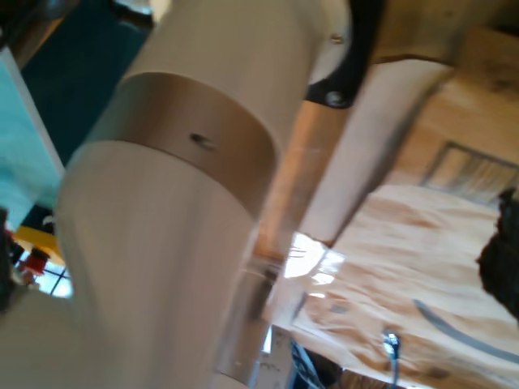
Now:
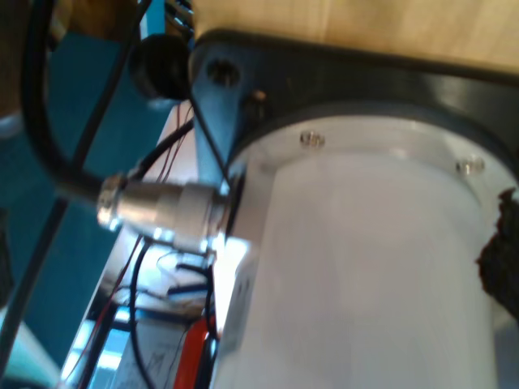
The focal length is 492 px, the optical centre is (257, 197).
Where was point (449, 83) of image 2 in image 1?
out of view
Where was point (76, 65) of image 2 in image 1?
out of view
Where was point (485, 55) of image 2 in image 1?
out of view
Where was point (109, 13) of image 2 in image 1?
out of view
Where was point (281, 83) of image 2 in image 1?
out of view
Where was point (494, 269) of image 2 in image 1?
on the gripper
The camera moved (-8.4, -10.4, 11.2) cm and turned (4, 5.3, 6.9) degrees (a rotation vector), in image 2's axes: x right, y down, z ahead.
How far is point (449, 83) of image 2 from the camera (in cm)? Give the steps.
In image 1: out of view, so can't triangulate
Depth ≈ 16.1 cm
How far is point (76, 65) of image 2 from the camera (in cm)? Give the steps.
In image 1: out of view, so can't triangulate
Depth ≈ 148.4 cm
